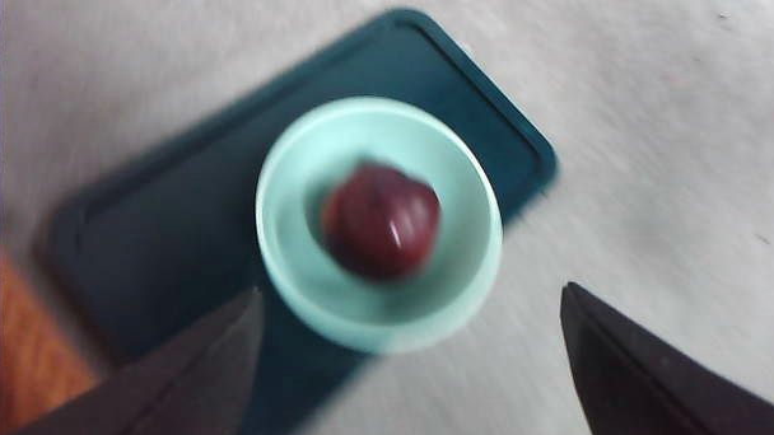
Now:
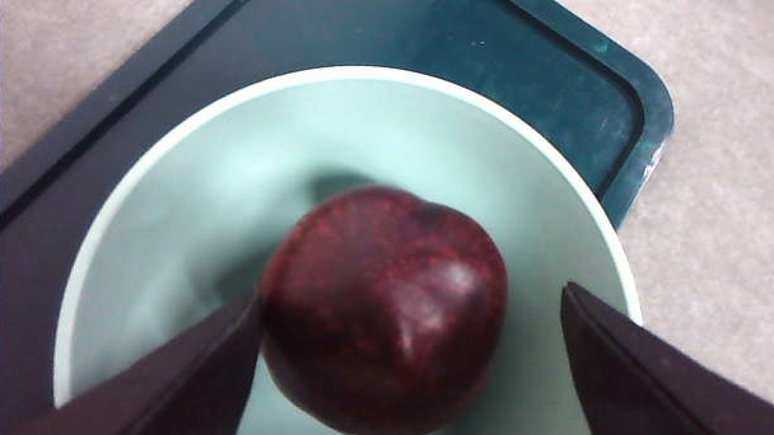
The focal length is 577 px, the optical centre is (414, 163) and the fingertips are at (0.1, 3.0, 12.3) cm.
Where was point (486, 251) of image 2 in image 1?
[433, 202]
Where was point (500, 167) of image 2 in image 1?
[451, 167]
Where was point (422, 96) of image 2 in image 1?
[422, 126]
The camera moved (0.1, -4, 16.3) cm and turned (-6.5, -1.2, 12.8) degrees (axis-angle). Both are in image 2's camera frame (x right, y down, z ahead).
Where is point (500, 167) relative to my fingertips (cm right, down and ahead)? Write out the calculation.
Same point in image 1: (451, 167)
Lens distortion: small
Corrected for the turn = (451, 167) rotated by (6.5, 1.2, -12.8) degrees = (456, 92)
Disparity in y = 92 - 167 = -75 px
Pixels from centre = 92 - 163 = -71 px
Depth = (focal length * move down - pixels from centre * move ahead) / disparity = (577 * (-4) - (-71) * 16.3) / (-75) = (-2308 - (-1157.3)) / (-75) = -1150.7 / (-75) = 15.3 cm
Right of the camera = (x - centre x) * depth / focal length = (500 - 414) * 15.3 / 577 = 2.3 cm
Down from the camera = (y - centre y) * depth / focal length = (167 - 163) * 15.3 / 577 = 0.1 cm
Offset = (right, down, depth) - fingertips = (2.3, 0.1, 15.3) - (0.1, 3.0, 12.3) = (2.2, -2.9, 3.0) cm
If I closed now, would that point be between the fingertips? no
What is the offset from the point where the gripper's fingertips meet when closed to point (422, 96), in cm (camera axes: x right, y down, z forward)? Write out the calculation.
Same point in image 1: (422, 126)
Lens distortion: small, but there's too little parallax to triangulate reliably
Depth by eye ~ 14.6 cm
Right of the camera = (x - centre x) * depth / focal length = (422 - 414) * 14.6 / 577 = 0.2 cm
Down from the camera = (y - centre y) * depth / focal length = (96 - 163) * 14.6 / 577 = -1.7 cm
Offset = (right, down, depth) - fingertips = (0.2, -1.7, 14.6) - (0.1, 3.0, 12.3) = (0.1, -4.7, 2.3) cm
If I closed now, would that point be between the fingertips? no
